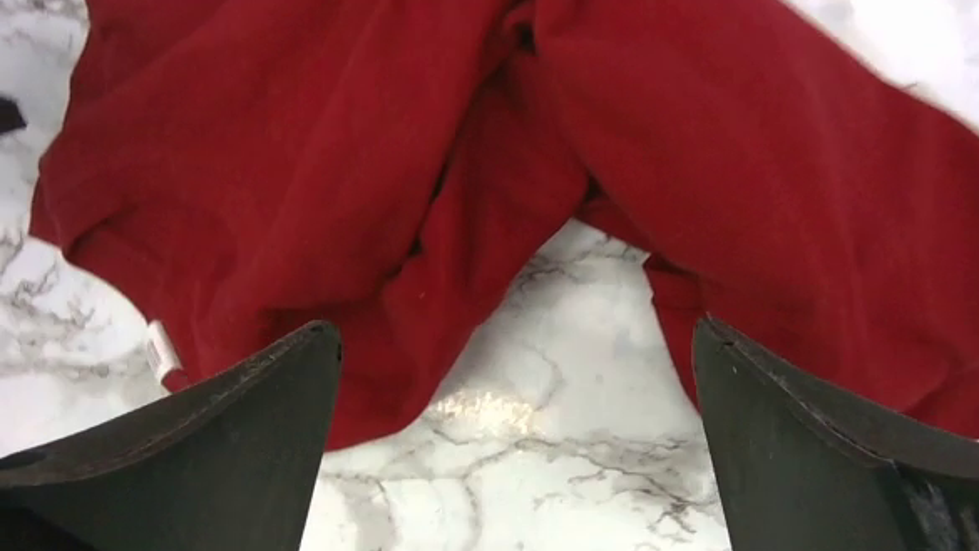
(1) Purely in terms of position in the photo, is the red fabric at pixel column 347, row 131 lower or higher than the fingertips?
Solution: The red fabric at pixel column 347, row 131 is higher in the photo.
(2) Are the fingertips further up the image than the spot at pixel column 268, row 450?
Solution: Yes.
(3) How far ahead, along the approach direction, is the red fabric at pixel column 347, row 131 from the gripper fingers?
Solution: Approx. 3.9 inches.
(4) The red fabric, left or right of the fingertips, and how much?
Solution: Close to 2.4 inches to the left.
